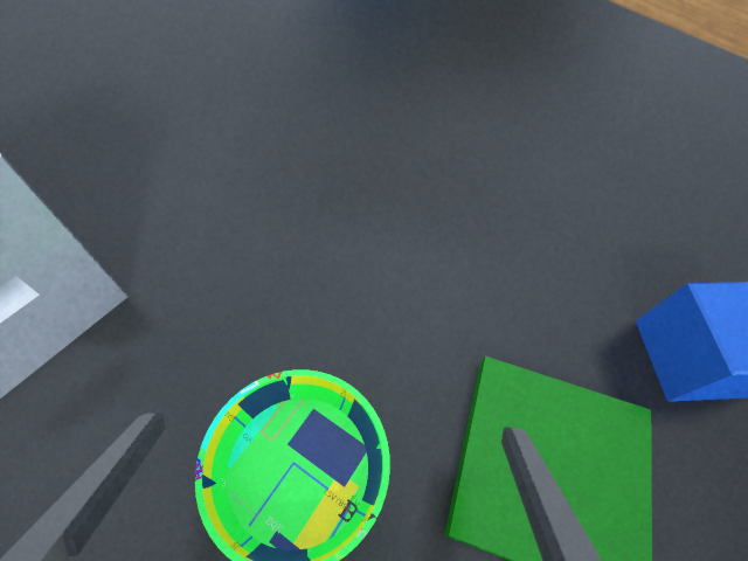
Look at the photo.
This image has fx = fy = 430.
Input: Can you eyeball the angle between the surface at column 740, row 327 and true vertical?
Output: 90 deg.
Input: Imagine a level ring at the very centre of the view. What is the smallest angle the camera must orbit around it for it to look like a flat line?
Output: 59 deg.
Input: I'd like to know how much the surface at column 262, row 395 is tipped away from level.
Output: 74 deg.
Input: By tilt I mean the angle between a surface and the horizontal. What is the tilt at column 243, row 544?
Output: 71 deg.
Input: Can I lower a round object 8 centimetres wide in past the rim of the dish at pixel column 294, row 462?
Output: No.
